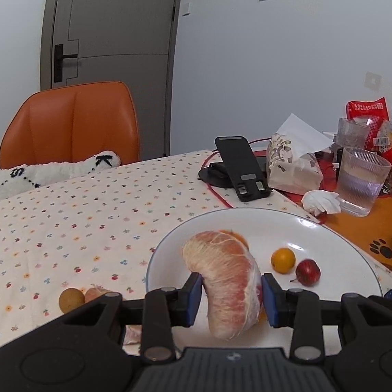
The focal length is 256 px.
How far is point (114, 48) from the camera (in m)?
1.184
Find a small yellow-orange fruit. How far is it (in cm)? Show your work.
Position in the image: (283, 260)
Endpoints: (283, 247), (283, 274)
Span in the image = 274 - 247 = 27 px
Real span ≈ 2.7 cm
Depth = focal length × real span / span in the image = 256 × 2.7 / 27 = 25.6 cm
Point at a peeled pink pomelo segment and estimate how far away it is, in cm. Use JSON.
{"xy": [222, 263], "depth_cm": 15.7}
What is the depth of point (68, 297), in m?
0.176
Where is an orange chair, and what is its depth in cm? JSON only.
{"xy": [71, 122], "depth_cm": 61.3}
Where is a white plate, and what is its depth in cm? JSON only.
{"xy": [331, 239], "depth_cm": 26.5}
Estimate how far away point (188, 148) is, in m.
1.591
